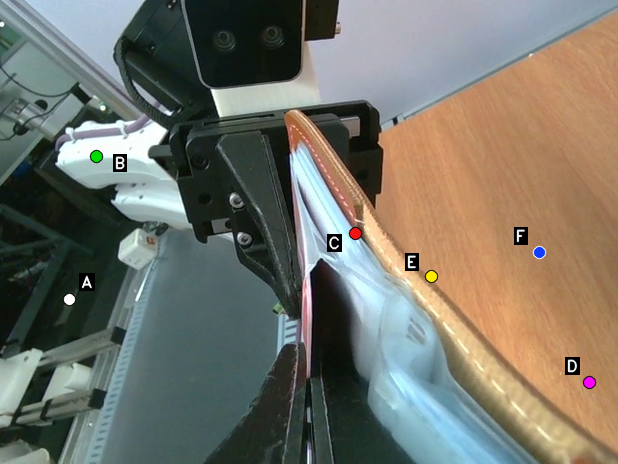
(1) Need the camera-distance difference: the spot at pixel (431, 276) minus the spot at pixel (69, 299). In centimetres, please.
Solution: around -283.8 cm
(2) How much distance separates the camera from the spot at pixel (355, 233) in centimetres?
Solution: around 8.3 cm
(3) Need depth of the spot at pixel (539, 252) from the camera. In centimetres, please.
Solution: around 36.4 cm
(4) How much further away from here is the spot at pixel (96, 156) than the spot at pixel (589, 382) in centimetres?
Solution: around 7.9 cm
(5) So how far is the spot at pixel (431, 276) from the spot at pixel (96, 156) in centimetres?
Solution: around 36.9 cm
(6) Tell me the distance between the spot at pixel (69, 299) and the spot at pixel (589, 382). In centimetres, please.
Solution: around 376.9 cm
